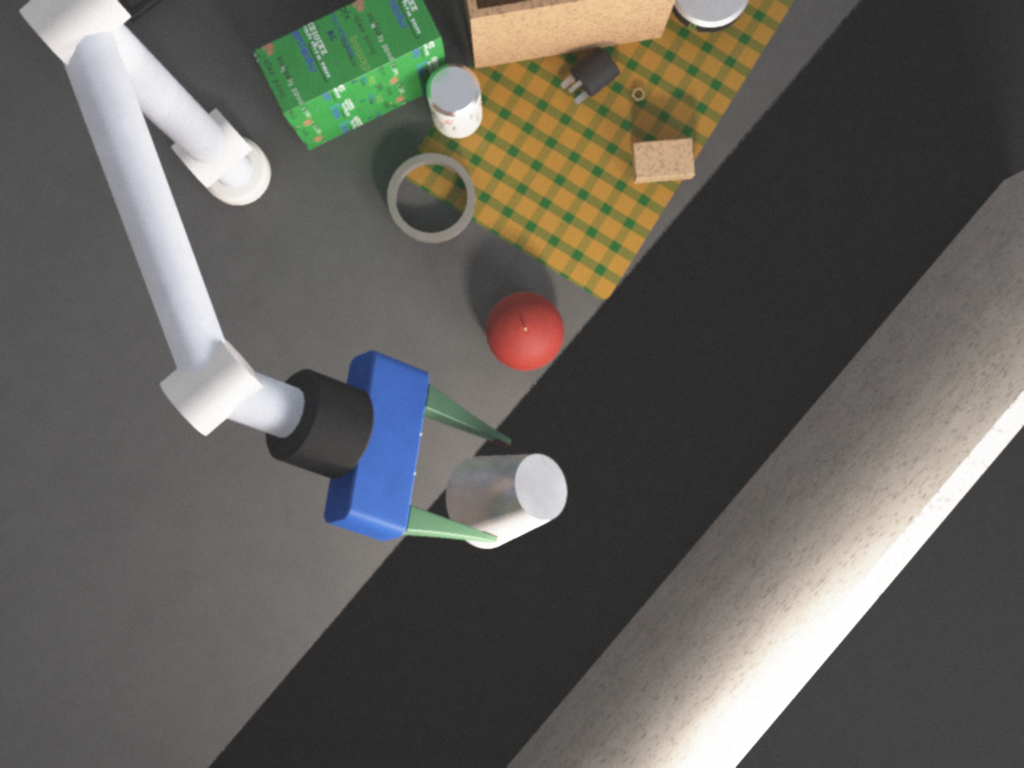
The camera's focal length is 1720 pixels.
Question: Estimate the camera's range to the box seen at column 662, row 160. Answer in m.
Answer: 1.79 m

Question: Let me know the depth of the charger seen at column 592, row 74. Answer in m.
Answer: 1.80 m

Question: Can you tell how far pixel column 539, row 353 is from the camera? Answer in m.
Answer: 1.76 m

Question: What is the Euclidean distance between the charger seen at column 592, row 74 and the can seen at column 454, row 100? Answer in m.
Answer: 0.18 m

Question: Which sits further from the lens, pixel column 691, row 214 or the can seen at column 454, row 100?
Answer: Pixel column 691, row 214

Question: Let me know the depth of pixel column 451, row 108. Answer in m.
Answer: 1.69 m

